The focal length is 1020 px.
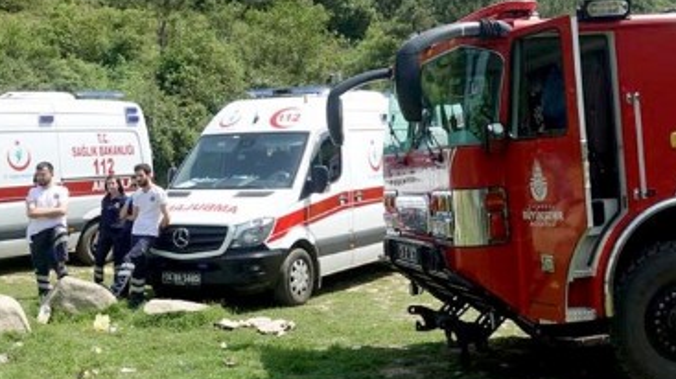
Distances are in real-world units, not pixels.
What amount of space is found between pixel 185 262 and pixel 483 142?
17.8 ft

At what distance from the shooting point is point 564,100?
7116 mm

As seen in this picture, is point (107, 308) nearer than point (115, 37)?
Yes

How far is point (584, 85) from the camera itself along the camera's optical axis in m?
7.39

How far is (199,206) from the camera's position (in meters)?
12.2

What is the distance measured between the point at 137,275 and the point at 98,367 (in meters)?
3.07

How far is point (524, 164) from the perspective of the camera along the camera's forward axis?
7.29m

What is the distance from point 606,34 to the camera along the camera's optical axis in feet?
23.9

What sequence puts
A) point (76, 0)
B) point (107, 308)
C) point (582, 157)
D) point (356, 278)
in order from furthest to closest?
point (76, 0), point (356, 278), point (107, 308), point (582, 157)

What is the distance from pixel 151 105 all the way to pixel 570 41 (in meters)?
22.8

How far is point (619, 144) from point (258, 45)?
3559 cm

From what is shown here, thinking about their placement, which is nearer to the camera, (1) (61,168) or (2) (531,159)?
(2) (531,159)

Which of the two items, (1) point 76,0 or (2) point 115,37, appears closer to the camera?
(2) point 115,37

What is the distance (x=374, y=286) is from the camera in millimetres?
13861

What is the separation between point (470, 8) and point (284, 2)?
21619mm

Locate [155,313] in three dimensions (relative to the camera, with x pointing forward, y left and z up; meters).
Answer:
(10.64, 1.90, -1.29)

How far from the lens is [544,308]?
7.26 meters

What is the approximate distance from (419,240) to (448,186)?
2.47ft

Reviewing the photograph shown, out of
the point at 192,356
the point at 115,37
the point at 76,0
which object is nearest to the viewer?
the point at 192,356

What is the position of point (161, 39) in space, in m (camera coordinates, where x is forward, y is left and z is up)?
(43.51, 7.53, 6.40)

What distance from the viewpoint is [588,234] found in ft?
23.4

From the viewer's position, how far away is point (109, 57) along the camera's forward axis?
40161mm

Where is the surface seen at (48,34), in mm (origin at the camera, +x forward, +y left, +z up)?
(41223, 11652, 6273)
